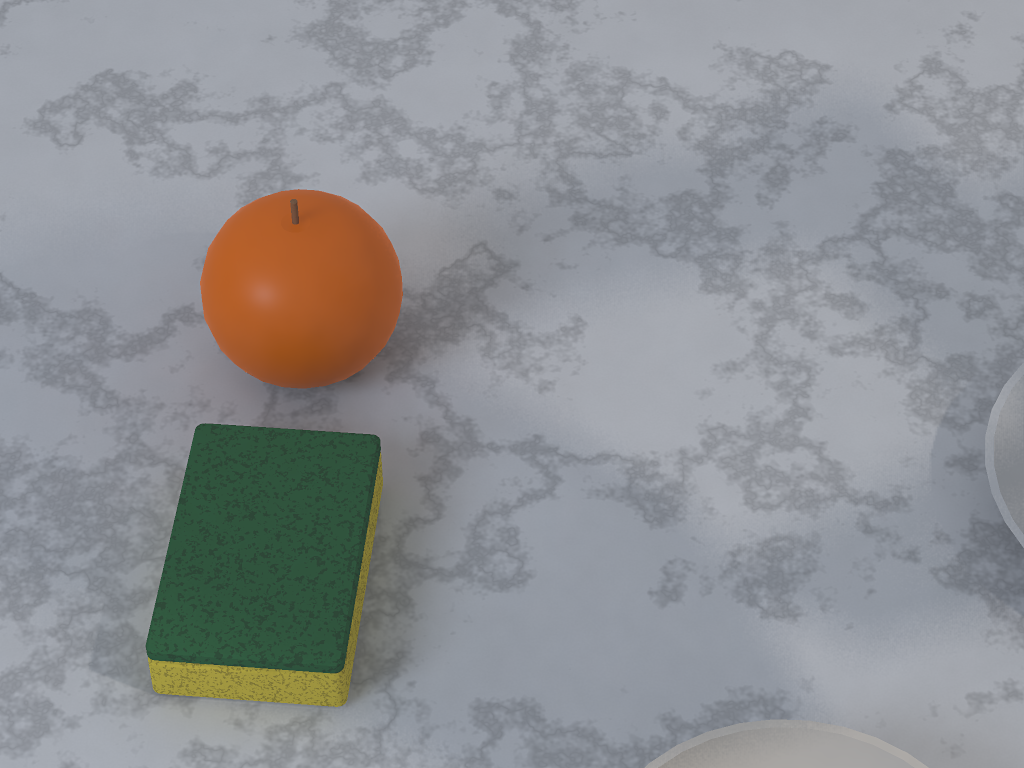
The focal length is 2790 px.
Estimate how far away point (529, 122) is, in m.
1.112
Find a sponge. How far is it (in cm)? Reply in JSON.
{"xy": [267, 565], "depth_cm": 92.9}
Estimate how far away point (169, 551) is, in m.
0.934
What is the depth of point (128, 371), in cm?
102.3
